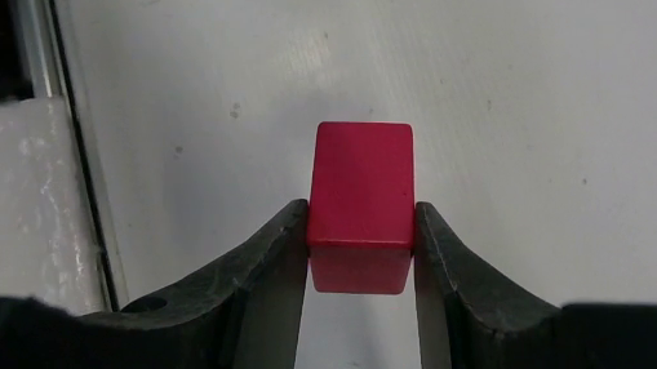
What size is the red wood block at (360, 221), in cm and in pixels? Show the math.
True span ≈ 5.4 cm
Endpoints: (358, 293), (364, 123)
Span in pixels = √((364 − 358)² + (293 − 123)²) = 170 px
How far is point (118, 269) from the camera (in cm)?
28.4
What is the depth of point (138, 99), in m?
0.306
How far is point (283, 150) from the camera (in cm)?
30.6
